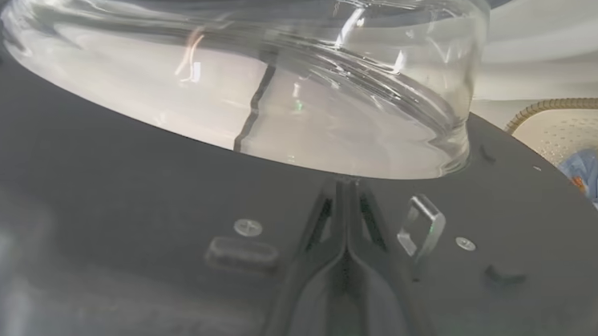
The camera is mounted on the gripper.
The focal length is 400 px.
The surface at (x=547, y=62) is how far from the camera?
38.9 cm

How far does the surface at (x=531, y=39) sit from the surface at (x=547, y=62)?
4.5 cm

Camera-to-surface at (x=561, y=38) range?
33.9 cm

